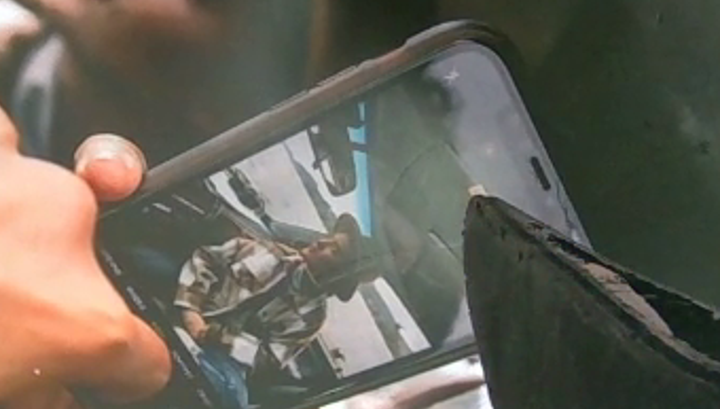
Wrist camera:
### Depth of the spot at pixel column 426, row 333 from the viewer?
0.219 m.

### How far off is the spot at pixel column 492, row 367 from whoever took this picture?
0.142 m.

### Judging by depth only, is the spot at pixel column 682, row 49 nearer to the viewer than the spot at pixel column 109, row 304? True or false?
True.

